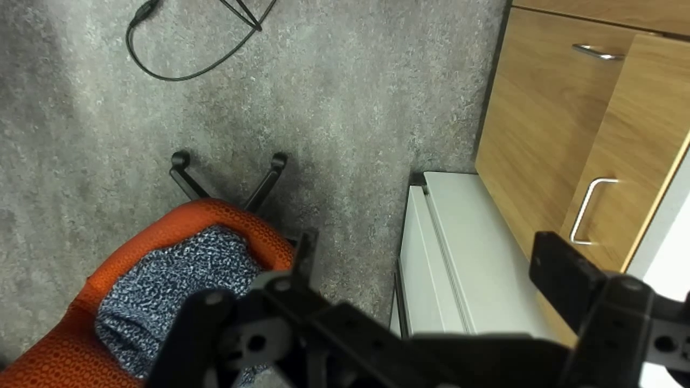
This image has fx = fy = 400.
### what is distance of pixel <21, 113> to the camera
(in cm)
Approximately 136.9 cm.

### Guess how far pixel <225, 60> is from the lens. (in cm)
Its depth is about 122.6 cm.

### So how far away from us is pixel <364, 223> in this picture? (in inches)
I'd say 57.9 in.

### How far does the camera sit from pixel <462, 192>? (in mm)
About 1191 mm from the camera.

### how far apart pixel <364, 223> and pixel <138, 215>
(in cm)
I get 88.4 cm.

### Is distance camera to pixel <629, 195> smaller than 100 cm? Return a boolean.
True

